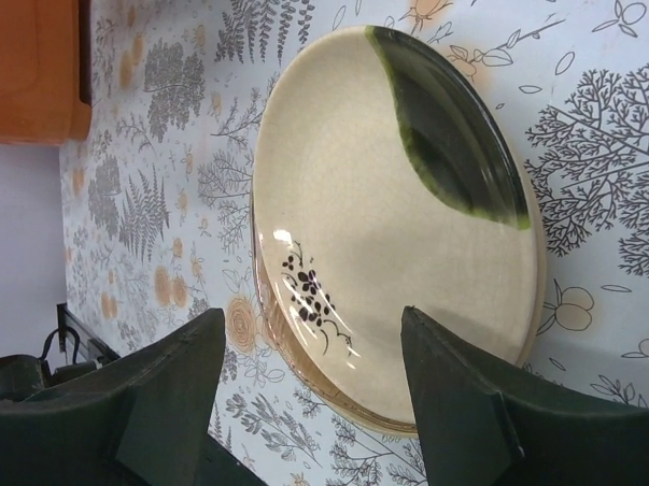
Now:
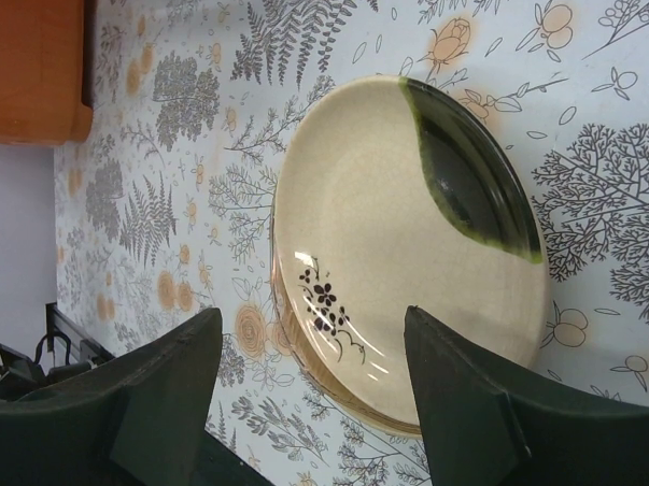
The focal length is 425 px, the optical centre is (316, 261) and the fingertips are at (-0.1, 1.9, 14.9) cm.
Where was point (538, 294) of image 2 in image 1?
[527, 266]
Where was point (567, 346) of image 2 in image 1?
[571, 330]
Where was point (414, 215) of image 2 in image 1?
[395, 187]
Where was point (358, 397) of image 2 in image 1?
[345, 393]
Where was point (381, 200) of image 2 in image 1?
[360, 174]
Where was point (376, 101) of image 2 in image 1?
[346, 60]
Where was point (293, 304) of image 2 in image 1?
[276, 293]
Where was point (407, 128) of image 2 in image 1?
[382, 88]
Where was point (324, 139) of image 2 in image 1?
[298, 109]
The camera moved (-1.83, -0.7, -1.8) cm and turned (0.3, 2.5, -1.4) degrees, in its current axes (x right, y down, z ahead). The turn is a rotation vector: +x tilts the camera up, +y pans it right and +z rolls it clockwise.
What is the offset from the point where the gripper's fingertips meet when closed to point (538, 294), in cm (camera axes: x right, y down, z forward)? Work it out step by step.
Match in image 1: (527, 266)
Lens distortion: small
Corrected for the turn = (527, 266) rotated by (-0.3, -2.5, 1.4) degrees = (504, 273)
Shift in x = 504 - 538 = -34 px
Pixels from centre = 504 - 316 = 188 px
Depth = (focal length × move right - pixels from centre × move ahead) / shift = (425 × (-1.83) - 188 × (-1.8)) / (-34) = (-777.75 - (-338.4)) / (-34) = -439.35 / (-34) = 12.9 cm
Right of the camera = (x - centre x) × depth / focal length = (538 - 316) × 12.9 / 425 = 6.7 cm
Down from the camera = (y - centre y) × depth / focal length = (294 - 261) × 12.9 / 425 = 1.0 cm
Offset = (right, down, depth) - fingertips = (6.7, 1.0, 12.9) - (-0.1, 1.9, 14.9) = (6.8, -0.9, -2.0) cm
Would closing now pinch that exact spot? no
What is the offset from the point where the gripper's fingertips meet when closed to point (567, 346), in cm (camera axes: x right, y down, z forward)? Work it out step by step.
Match in image 1: (571, 330)
Lens distortion: small
Corrected for the turn = (571, 330) rotated by (-0.3, -2.5, 1.4) degrees = (545, 336)
Shift in x = 545 - 567 = -22 px
Pixels from centre = 545 - 316 = 229 px
Depth = (focal length × move right - pixels from centre × move ahead) / shift = (425 × (-1.83) - 229 × (-1.8)) / (-22) = (-777.75 - (-412.2)) / (-22) = -365.55 / (-22) = 16.6 cm
Right of the camera = (x - centre x) × depth / focal length = (567 - 316) × 16.6 / 425 = 9.8 cm
Down from the camera = (y - centre y) × depth / focal length = (346 - 261) × 16.6 / 425 = 3.3 cm
Offset = (right, down, depth) - fingertips = (9.8, 3.3, 16.6) - (-0.1, 1.9, 14.9) = (9.9, 1.4, 1.7) cm
Would closing now pinch that exact spot? no
